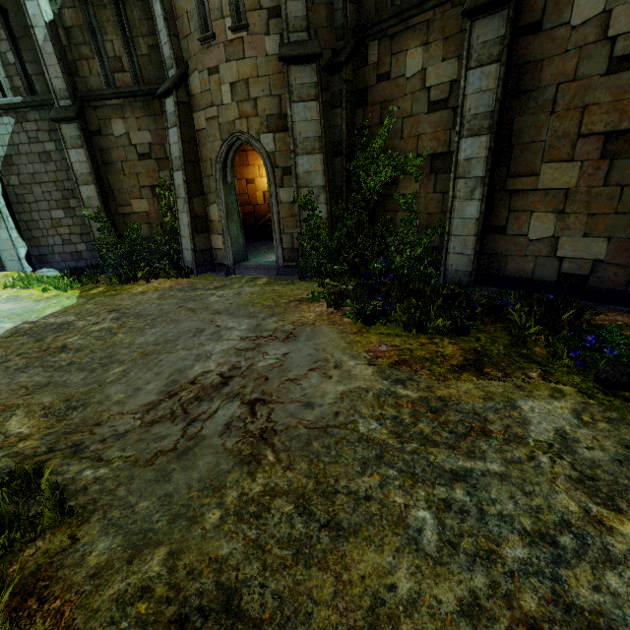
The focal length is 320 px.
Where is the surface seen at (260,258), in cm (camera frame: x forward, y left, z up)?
(1223, 212, 220)

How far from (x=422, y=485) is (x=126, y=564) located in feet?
7.58

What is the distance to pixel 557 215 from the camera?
604cm

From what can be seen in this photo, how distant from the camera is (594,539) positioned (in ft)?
7.64

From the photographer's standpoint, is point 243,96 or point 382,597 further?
point 243,96

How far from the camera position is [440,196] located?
7.46 metres

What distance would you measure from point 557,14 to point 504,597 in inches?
324

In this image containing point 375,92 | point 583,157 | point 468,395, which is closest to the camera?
point 468,395

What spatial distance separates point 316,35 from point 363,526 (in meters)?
9.86

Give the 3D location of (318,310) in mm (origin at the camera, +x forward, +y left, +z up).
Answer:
(6641, -73, 93)

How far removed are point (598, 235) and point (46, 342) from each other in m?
10.7

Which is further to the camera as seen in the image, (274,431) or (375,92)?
(375,92)

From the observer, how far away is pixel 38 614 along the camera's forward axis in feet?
5.98

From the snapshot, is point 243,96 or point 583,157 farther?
point 243,96

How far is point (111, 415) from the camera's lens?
4.00 meters

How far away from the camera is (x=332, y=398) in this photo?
3.98 m

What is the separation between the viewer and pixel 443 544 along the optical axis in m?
2.34

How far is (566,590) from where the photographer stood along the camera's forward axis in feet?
6.84

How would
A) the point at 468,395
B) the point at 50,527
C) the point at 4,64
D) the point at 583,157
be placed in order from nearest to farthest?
the point at 50,527, the point at 468,395, the point at 583,157, the point at 4,64

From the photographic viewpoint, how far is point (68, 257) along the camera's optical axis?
12250 millimetres

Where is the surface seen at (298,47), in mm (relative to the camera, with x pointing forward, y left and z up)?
(7438, 383, 6310)

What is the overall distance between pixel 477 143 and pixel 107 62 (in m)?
11.8

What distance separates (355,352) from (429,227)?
4274 mm
